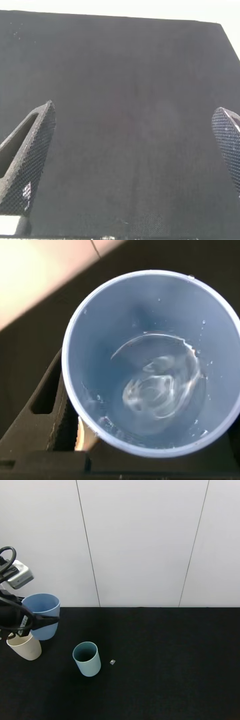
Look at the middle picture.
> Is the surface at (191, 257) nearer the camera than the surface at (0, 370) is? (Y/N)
Y
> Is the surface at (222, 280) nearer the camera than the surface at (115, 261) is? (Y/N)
Y
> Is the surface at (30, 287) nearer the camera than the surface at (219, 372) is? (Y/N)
N
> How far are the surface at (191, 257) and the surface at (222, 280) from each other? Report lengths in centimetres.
7.2 cm
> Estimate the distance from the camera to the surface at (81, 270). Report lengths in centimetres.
43.0 cm
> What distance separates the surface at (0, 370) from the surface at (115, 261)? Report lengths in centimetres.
31.6 cm
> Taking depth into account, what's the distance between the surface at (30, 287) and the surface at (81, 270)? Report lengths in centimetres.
10.8 cm
